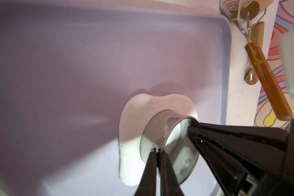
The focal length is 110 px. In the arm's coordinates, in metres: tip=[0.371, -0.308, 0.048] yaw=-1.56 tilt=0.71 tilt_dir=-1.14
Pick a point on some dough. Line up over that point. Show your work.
Dough: at (135, 115)
Going straight down, the gripper lands at: (138, 140)
Offset right in the image ≈ -0.003 m
Offset up in the image ≈ 0.028 m
Image right, in the arm's axes = (cos(yaw), sin(yaw)) = (cos(-1.56), sin(-1.56)) = (0.011, -1.000)
Image up, in the arm's axes = (-sin(yaw), cos(yaw)) = (1.000, 0.011)
Move = offset right × image right + offset up × image up = -0.003 × (0.011, -1.000) + 0.028 × (1.000, 0.011) = (0.028, 0.003) m
Goal = tip + move = (0.371, -0.308) + (0.028, 0.003) = (0.399, -0.305) m
Length of the move = √(0.028² + 0.003²) = 0.028 m
Lined up before the move (within 0.02 m)? 0.028 ≥ 0.02, so no
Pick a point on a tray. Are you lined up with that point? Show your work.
Tray: at (67, 68)
Going straight down, the gripper lands at: (138, 140)
Offset right in the image ≈ -0.051 m
Offset up in the image ≈ 0.072 m
Image right, in the arm's axes = (cos(yaw), sin(yaw)) = (cos(-1.56), sin(-1.56)) = (0.011, -1.000)
Image up, in the arm's axes = (-sin(yaw), cos(yaw)) = (1.000, 0.011)
Move = offset right × image right + offset up × image up = -0.051 × (0.011, -1.000) + 0.072 × (1.000, 0.011) = (0.071, 0.052) m
Goal = tip + move = (0.371, -0.308) + (0.071, 0.052) = (0.442, -0.256) m
Length of the move = √(0.071² + 0.052²) = 0.088 m
Lined up (within 0.02 m)? 0.088 ≥ 0.02, so no
